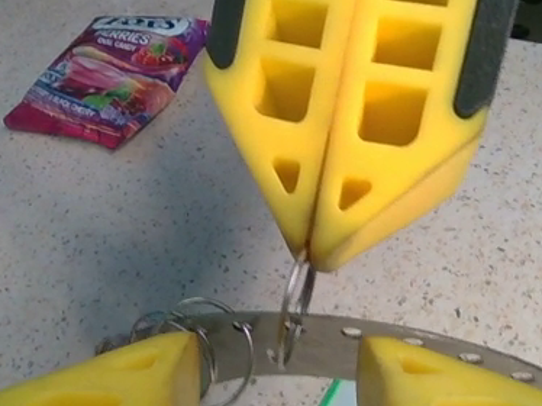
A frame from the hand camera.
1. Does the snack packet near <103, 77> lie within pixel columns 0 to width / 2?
yes
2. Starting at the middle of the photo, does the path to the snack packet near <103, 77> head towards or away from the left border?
towards
